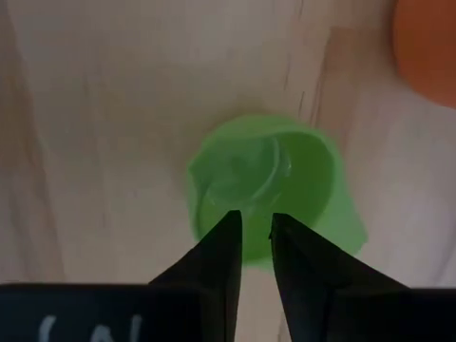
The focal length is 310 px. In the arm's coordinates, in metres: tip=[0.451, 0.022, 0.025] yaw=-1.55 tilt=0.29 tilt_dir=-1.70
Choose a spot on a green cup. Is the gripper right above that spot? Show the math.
Green cup: pixel (266, 166)
Going straight down, the gripper lands at: (239, 194)
Offset right in the image ≈ 0.012 m
Offset up in the image ≈ 0.012 m
Image right, in the arm's axes = (cos(yaw), sin(yaw)) = (cos(-1.55), sin(-1.55)) = (0.021, -1.000)
Image up, in the arm's axes = (-sin(yaw), cos(yaw)) = (1.000, 0.021)
Move = offset right × image right + offset up × image up = 0.012 × (0.021, -1.000) + 0.012 × (1.000, 0.021) = (0.012, -0.012) m
Target = tip + move = (0.451, 0.022) + (0.012, -0.012) = (0.463, 0.010) m
Distance to move = √(0.012² + (-0.012)²) = 0.017 m
Lined up (within 0.02 m)? 0.017 < 0.02, so yes
